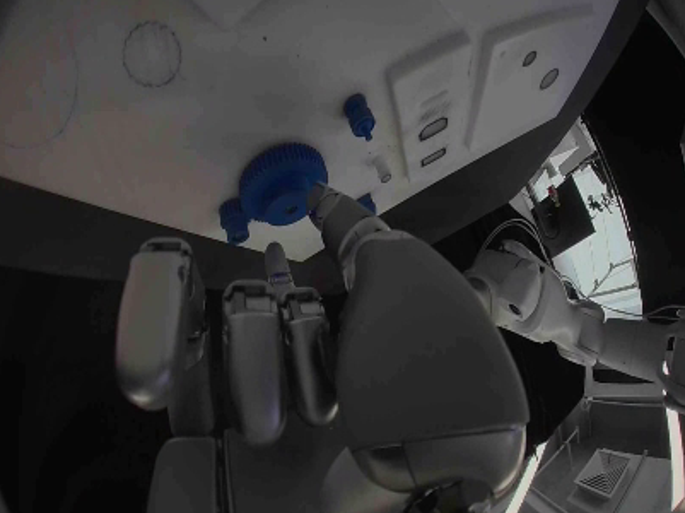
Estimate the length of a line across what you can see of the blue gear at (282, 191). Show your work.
Actual size ≈ 4.8 cm
Endpoints: (282, 144), (282, 224)
Size in the image = 224 - 144 = 80 px
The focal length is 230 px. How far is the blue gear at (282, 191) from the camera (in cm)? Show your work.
Depth = focal length × actual size / size in the image = 230 × 4.8 / 80 = 13.8 cm
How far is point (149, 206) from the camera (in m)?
0.113
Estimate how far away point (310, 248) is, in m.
0.289
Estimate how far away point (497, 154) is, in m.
0.250
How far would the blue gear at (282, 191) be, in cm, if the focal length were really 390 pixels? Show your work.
Depth = focal length × actual size / size in the image = 390 × 4.8 / 80 = 23.4 cm
